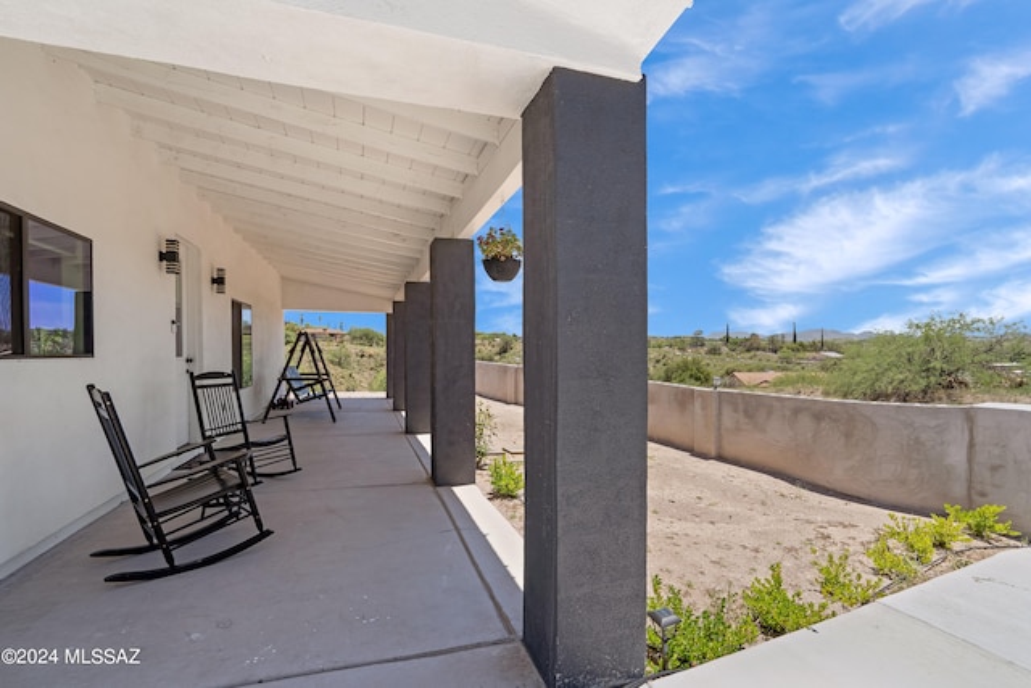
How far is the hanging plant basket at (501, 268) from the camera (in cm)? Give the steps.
Edge pixels: (482, 266), (521, 265)
Real size ≈ 38.4 cm
Apparent size = sqrt((521 - 482)^2 + (266 - 265)^2) = 39 px
Focal length ≈ 460 px
Distance from the camera = focal length * real size / apparent size = 460 * 38.4 / 39 = 452.9 cm
